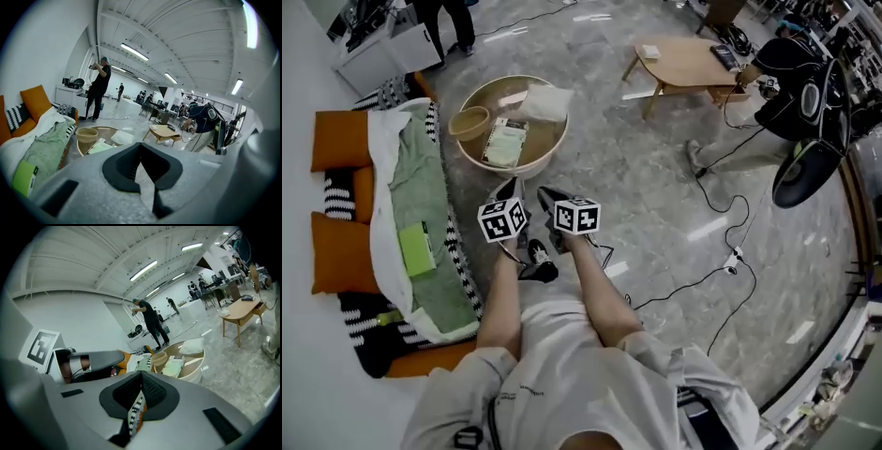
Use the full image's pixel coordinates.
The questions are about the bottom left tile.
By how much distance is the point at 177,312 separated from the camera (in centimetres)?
423.0

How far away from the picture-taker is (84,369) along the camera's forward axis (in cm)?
8.4

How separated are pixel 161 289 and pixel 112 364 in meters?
5.947

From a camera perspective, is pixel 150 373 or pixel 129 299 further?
pixel 129 299

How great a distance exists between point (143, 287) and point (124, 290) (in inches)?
59.54

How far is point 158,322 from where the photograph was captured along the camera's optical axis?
1.792 meters

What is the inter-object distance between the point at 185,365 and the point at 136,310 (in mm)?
1557

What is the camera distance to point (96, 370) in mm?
89

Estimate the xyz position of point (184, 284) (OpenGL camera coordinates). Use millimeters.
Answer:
(3335, 4258, -3790)

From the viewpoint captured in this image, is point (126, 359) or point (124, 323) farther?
point (124, 323)

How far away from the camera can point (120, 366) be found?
1.156m

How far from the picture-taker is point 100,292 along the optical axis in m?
1.741

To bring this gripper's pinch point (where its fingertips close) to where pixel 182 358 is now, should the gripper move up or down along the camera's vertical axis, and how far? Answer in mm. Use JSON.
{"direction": "down", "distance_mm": 141}

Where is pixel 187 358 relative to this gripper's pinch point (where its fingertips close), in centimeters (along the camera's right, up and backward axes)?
(44.7, -14.2, -44.5)

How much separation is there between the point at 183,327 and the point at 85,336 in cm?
296.7

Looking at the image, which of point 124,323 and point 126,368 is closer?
point 126,368

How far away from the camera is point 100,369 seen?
94 mm

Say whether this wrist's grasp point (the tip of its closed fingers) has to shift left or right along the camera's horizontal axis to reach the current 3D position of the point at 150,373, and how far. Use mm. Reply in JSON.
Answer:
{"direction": "right", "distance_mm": 20}

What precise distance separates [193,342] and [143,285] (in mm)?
4446

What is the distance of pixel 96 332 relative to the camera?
4.054 feet

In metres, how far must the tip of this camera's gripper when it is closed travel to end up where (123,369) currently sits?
1.196

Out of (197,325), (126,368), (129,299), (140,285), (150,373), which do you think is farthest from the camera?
(129,299)

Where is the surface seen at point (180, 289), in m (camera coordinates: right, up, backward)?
(2.985, 3.827, -3.996)

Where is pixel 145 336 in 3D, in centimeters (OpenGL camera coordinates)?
(10.3, 6.1, -177.2)

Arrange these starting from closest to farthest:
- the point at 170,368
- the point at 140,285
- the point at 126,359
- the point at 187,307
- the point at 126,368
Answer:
1. the point at 170,368
2. the point at 126,368
3. the point at 126,359
4. the point at 187,307
5. the point at 140,285

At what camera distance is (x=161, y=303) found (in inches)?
183.85

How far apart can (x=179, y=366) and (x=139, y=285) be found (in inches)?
156.98
